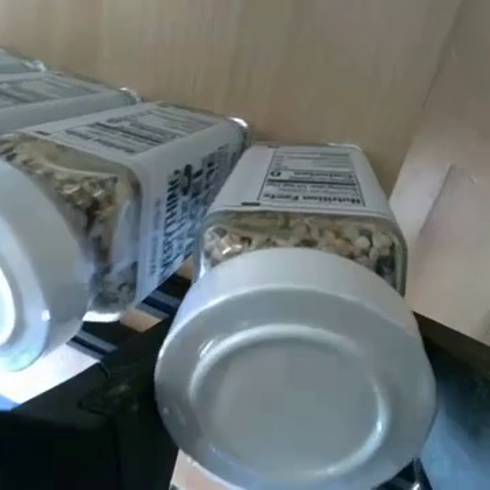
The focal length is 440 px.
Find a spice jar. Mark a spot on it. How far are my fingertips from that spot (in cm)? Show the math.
Where the fingertips would meet: at (294, 325), depth ≈ 11.0 cm
Spice jar: at (294, 379), depth ≈ 6.8 cm
Forward = object depth - fingertip depth = 6.8 - 11.0 = -4.2 cm
Right of the fingertips ≈ -0.4 cm
Down from the fingertips ≈ 0.1 cm
Straight-line distance = √(forward² + right² + down²) = √((-4.2)² + (-0.4)² + 0.1²) = 4.2 cm
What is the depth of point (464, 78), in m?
0.173
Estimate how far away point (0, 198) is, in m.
0.080
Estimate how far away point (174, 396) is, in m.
0.070
